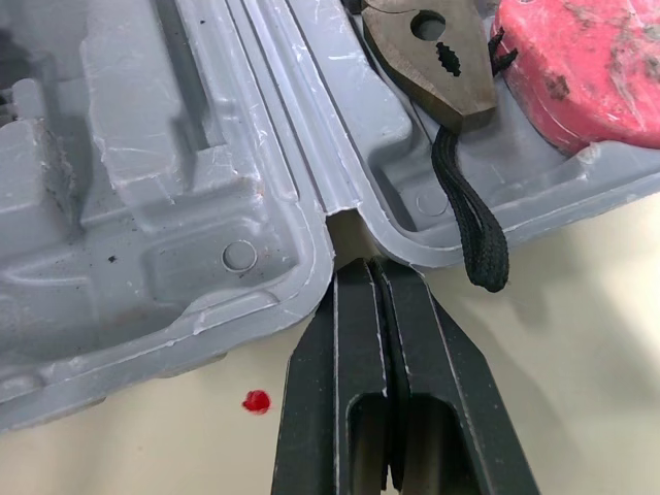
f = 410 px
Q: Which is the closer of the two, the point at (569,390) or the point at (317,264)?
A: Going with the point at (317,264).
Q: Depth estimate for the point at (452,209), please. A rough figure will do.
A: Estimated at 4 in.
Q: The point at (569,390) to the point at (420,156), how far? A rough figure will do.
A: Somewhere around 3 in.
